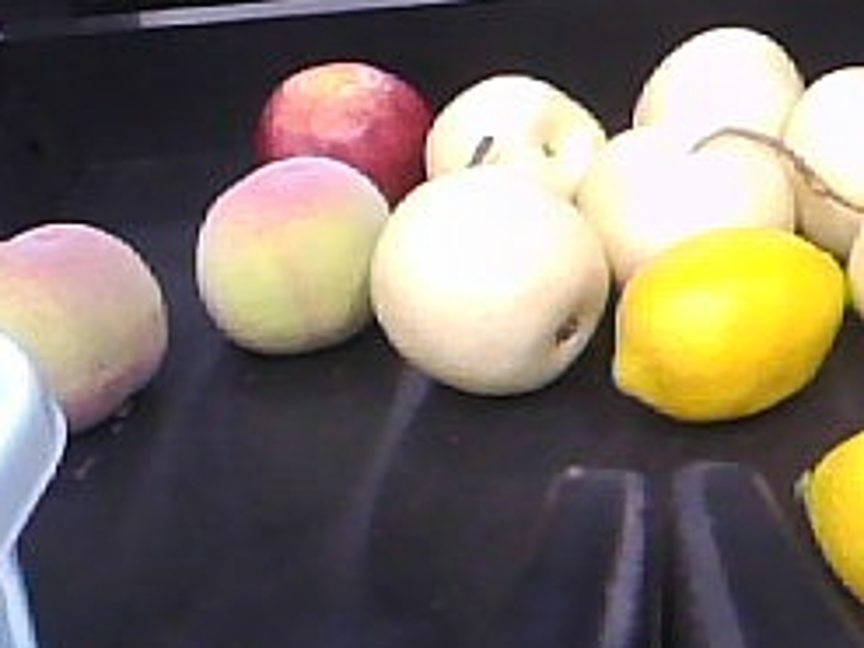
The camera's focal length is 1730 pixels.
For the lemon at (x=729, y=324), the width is 78 millimeters.
